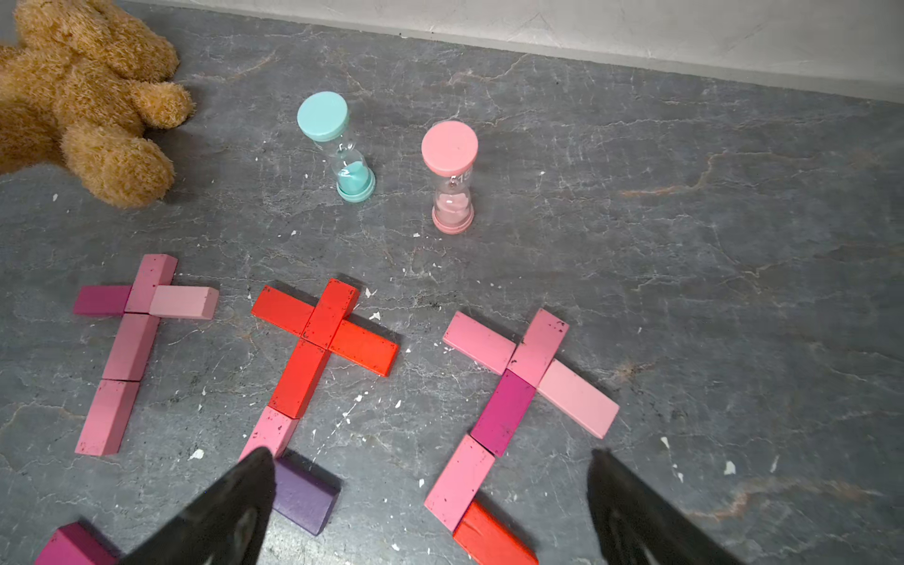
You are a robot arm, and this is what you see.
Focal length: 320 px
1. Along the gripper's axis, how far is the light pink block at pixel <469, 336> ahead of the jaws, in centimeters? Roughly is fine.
17 centimeters.
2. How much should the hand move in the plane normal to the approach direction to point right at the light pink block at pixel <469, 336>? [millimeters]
Right by 28 millimeters / down by 79 millimeters.
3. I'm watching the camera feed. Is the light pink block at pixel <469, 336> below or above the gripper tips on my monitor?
Above.
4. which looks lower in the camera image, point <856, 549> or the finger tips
Point <856, 549>.
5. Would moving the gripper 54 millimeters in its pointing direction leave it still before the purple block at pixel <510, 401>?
Yes.
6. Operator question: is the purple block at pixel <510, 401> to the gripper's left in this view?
No.
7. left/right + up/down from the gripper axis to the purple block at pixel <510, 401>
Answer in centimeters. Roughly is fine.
Right by 6 centimeters / down by 11 centimeters.
